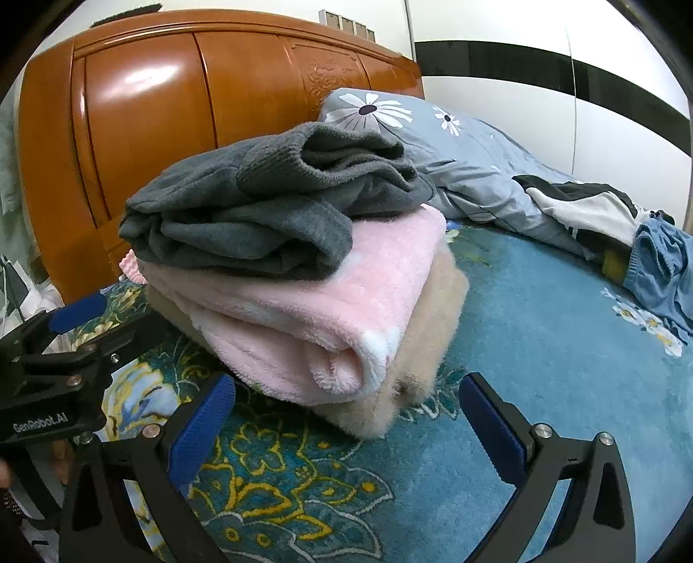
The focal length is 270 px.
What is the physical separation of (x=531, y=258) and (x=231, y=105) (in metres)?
0.663

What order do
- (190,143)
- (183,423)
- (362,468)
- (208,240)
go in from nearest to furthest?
(183,423)
(208,240)
(362,468)
(190,143)

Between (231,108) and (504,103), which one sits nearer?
(231,108)

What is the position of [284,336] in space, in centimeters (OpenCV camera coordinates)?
(-3.0, 1.9, 12.9)

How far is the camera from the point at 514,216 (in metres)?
0.391

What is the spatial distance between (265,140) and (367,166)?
55mm

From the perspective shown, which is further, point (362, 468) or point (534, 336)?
point (534, 336)

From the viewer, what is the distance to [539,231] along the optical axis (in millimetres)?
370

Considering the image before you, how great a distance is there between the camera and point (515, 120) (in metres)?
1.125

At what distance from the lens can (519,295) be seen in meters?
0.275

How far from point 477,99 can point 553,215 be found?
1.495 metres

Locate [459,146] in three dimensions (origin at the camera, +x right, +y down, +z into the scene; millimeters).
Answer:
(337, -445, 640)

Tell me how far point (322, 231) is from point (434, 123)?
73.0cm

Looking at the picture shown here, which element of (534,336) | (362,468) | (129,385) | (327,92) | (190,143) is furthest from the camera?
(327,92)

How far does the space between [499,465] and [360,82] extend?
42.03 inches

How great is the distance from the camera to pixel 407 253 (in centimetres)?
14.3

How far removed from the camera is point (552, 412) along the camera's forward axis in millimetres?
150

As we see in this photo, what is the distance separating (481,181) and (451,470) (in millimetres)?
481

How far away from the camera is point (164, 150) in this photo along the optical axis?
1.203 feet

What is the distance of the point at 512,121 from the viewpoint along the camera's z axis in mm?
1141

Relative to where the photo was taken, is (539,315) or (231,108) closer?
(539,315)

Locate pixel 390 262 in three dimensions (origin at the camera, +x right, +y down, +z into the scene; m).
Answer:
(0.023, -0.017, 0.131)

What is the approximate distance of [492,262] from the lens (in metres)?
0.342

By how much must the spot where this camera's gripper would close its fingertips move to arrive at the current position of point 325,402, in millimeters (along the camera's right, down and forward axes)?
(-11, 18, 1)

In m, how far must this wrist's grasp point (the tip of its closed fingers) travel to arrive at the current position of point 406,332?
0.047

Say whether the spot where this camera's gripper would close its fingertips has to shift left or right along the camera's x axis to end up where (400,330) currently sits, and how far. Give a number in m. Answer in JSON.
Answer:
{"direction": "right", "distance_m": 0.025}

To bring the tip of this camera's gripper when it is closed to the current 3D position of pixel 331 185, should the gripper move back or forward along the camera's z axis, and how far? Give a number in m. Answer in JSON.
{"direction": "back", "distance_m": 0.022}
